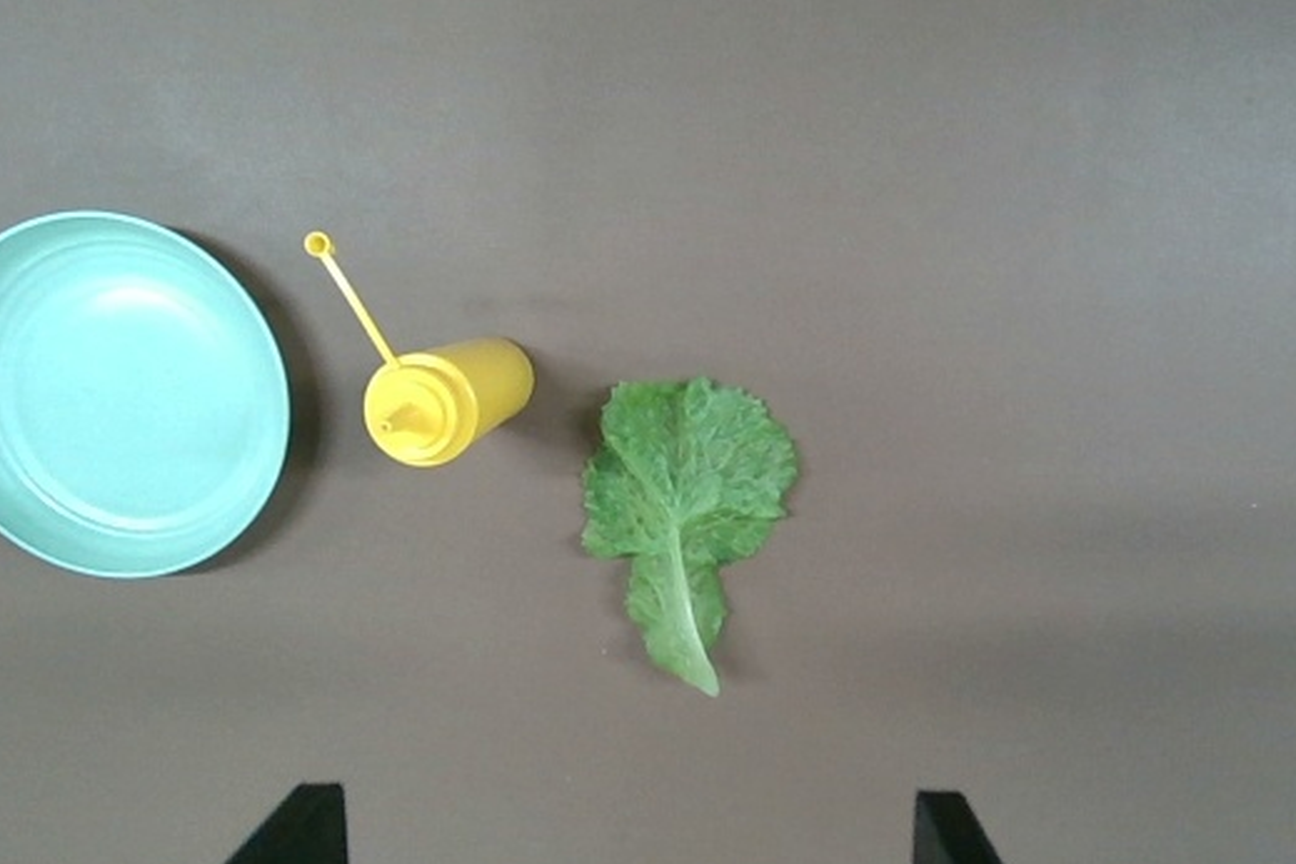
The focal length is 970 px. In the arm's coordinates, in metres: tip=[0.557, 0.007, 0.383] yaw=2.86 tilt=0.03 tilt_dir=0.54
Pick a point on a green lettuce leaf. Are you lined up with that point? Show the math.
Green lettuce leaf: pixel (692, 468)
Going straight down, the gripper lands at: (691, 477)
Gap right in the picture: about 0.001 m
Gap up in the picture: about 0.004 m
Picture right, in the arm's axes = (cos(yaw), sin(yaw)) = (cos(2.86), sin(2.86)) = (-0.961, 0.278)
Picture up, in the arm's axes = (-sin(yaw), cos(yaw)) = (-0.278, -0.961)
Move = gap right * picture right + gap up * picture up = 0.001 * (-0.961, 0.278) + 0.004 * (-0.278, -0.961) = (-0.002, -0.004) m
Goal = tip + move = (0.557, 0.007) + (-0.002, -0.004) = (0.555, 0.003) m
Distance to move = sqrt((-0.002)^2 + (-0.004)^2) = 0.004 m
Lined up (within 0.02 m)? 0.004 < 0.02, so yes
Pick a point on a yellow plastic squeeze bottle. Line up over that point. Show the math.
Yellow plastic squeeze bottle: pixel (438, 400)
Going straight down, the gripper lands at: (691, 477)
Gap right in the picture: about -0.098 m
Gap up in the picture: about 0.053 m
Picture right, in the arm's axes = (cos(yaw), sin(yaw)) = (cos(2.86), sin(2.86)) = (-0.961, 0.278)
Picture up, in the arm's axes = (-sin(yaw), cos(yaw)) = (-0.278, -0.961)
Move = gap right * picture right + gap up * picture up = -0.098 * (-0.961, 0.278) + 0.053 * (-0.278, -0.961) = (0.079, -0.078) m
Goal = tip + move = (0.557, 0.007) + (0.079, -0.078) = (0.636, -0.071) m
Distance to move = sqrt(0.079^2 + (-0.078)^2) = 0.111 m
Lined up before moving (within 0.02 m)? 0.111 >= 0.02, so no
